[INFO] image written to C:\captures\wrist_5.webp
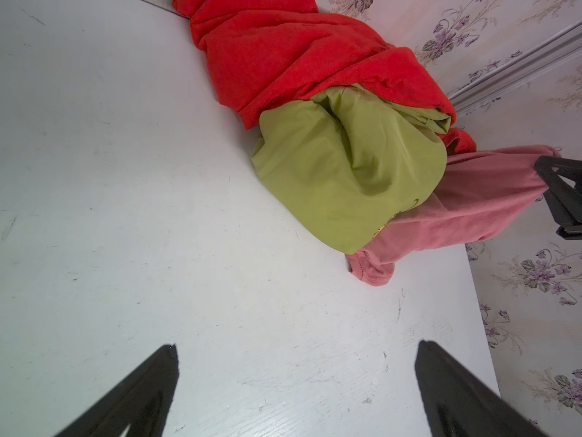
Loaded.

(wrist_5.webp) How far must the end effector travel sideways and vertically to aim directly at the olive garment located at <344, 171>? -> Right 5.0 cm, up 1.2 cm
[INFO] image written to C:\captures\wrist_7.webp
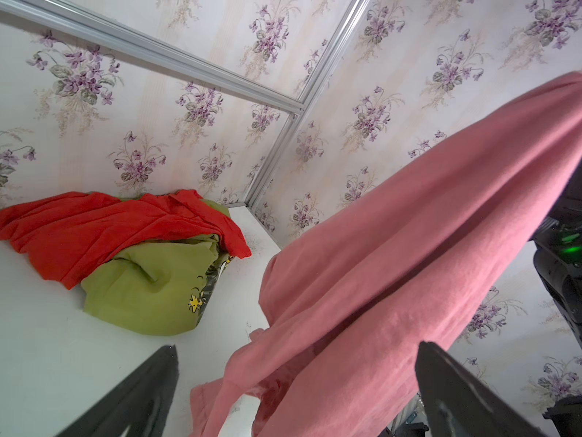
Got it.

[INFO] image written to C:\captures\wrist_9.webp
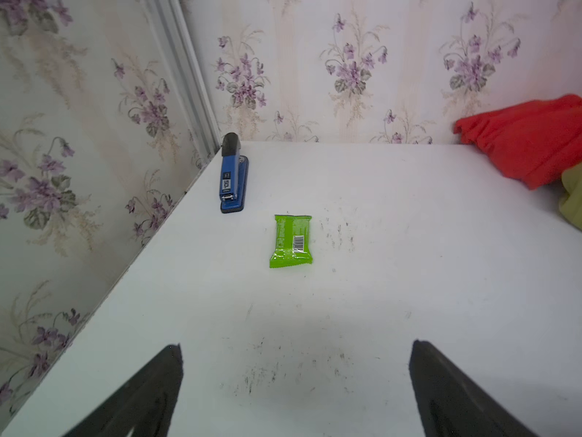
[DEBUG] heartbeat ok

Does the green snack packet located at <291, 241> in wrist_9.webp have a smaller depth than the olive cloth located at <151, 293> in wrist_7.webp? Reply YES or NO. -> YES
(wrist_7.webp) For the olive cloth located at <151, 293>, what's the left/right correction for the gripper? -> Left 25.2 cm
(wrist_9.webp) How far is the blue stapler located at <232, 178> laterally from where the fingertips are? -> Left 10.3 cm
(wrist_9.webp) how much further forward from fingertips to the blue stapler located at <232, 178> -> 31.5 cm
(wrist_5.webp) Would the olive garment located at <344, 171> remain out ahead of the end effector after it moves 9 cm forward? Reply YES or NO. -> YES
